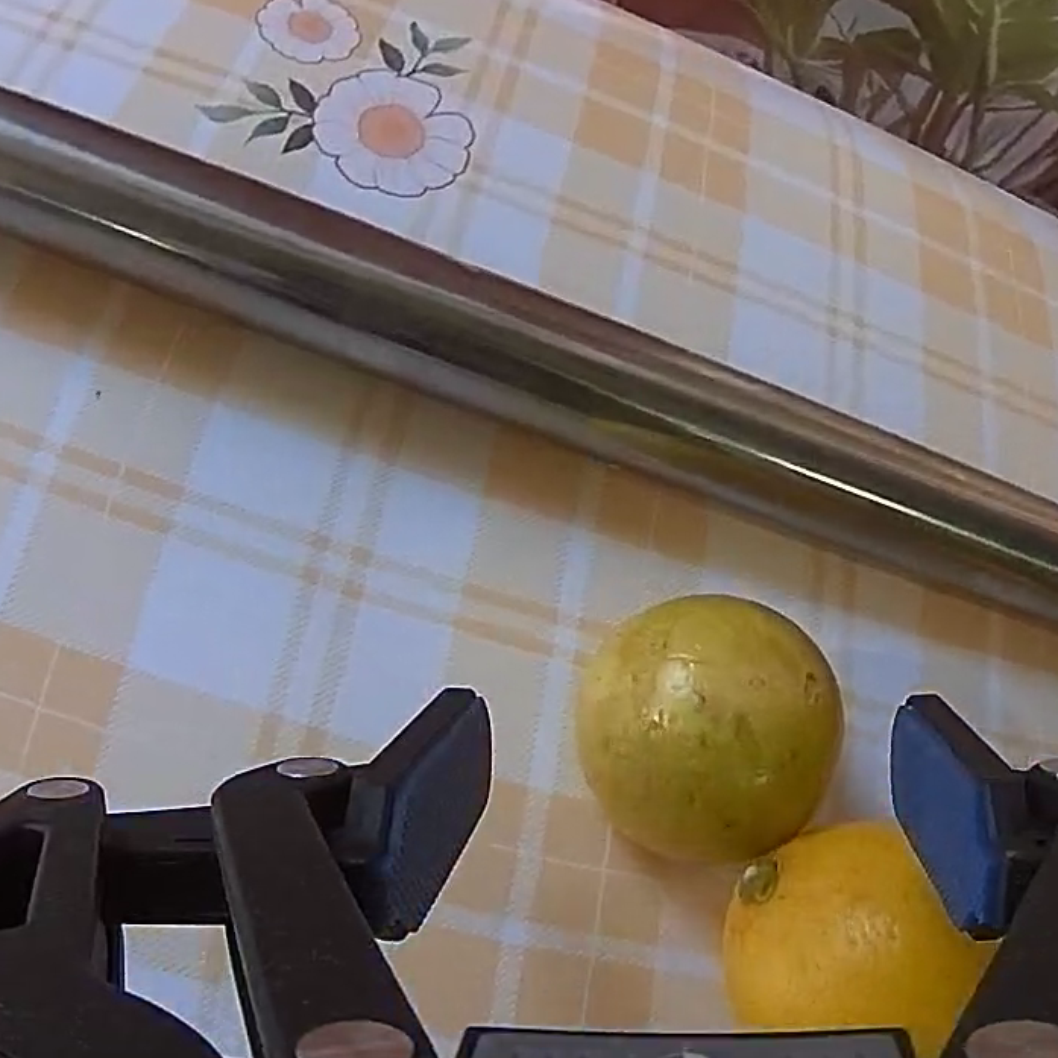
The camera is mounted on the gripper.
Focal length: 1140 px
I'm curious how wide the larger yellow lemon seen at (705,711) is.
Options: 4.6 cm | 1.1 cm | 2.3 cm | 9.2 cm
4.6 cm
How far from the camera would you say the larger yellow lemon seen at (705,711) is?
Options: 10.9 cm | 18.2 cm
18.2 cm
